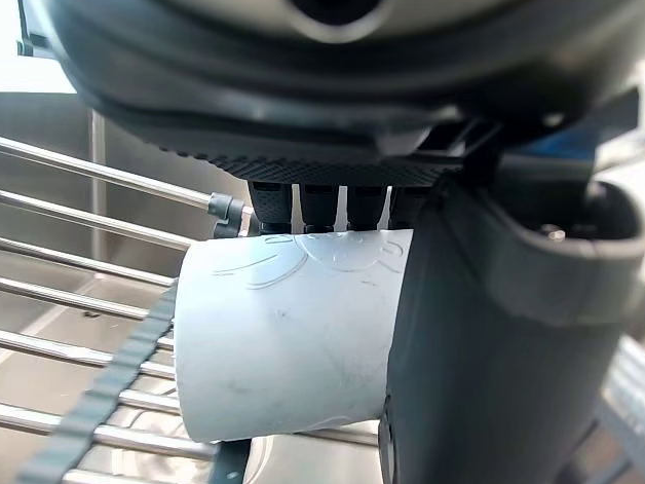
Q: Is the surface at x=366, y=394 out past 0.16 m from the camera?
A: No.
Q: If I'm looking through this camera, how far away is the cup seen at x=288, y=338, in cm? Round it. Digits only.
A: 8
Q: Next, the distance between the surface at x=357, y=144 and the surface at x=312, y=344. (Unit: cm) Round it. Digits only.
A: 6
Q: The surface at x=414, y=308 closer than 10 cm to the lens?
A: Yes.
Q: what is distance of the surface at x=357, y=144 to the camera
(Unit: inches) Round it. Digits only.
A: 2
